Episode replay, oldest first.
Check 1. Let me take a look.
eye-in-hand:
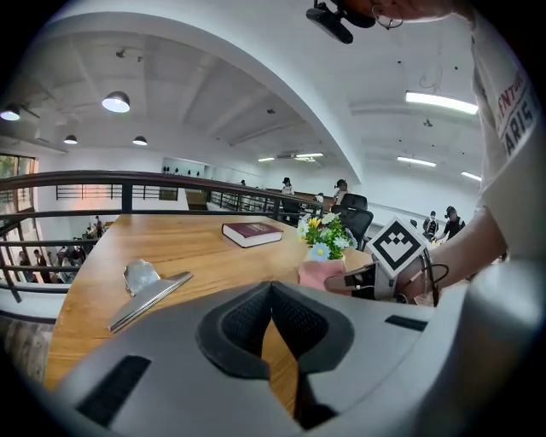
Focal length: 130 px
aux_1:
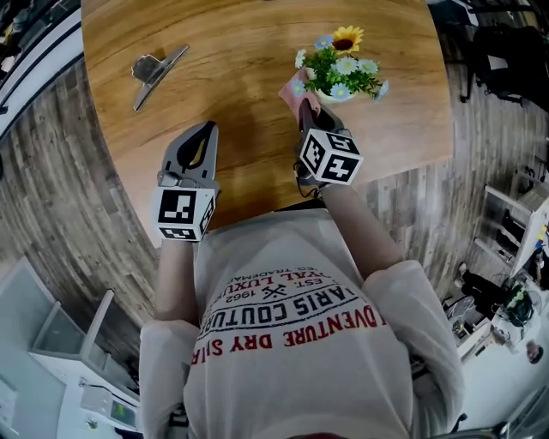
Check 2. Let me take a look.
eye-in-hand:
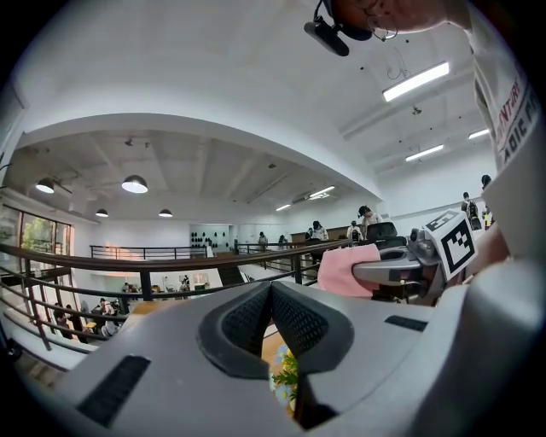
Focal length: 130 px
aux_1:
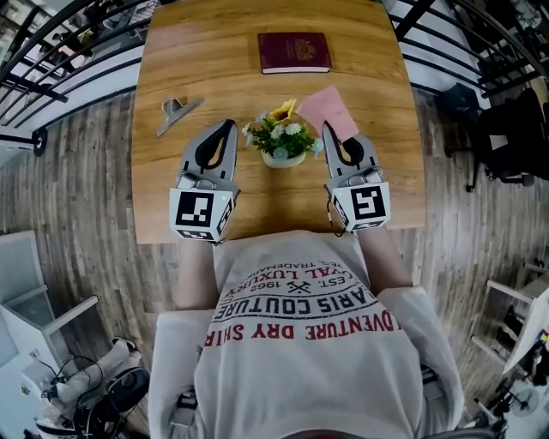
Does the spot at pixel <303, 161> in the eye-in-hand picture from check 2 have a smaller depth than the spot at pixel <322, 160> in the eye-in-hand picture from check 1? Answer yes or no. Yes.
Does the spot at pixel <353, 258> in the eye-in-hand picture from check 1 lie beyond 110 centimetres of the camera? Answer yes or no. No.
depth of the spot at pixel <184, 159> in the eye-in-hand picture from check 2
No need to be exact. 331 centimetres.
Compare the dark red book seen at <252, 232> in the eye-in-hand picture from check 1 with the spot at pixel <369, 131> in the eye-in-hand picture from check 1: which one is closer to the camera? The dark red book seen at <252, 232> in the eye-in-hand picture from check 1.
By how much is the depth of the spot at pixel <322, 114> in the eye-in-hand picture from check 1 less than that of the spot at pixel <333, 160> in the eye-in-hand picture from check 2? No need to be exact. 52 centimetres.
